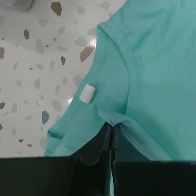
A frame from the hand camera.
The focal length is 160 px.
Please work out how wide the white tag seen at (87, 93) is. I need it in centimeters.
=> about 1.5 cm
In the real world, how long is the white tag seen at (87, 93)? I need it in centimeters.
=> about 2.4 cm
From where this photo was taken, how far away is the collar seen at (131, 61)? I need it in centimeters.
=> about 21.4 cm
